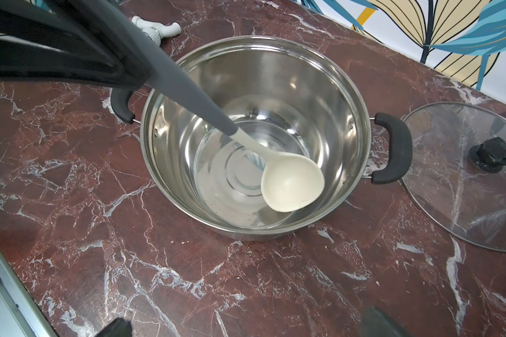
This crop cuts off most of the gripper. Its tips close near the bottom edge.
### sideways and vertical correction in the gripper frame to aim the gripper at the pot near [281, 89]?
Right by 5.0 centimeters; up by 4.4 centimeters.

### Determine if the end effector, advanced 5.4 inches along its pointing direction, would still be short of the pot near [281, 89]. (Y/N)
Y.

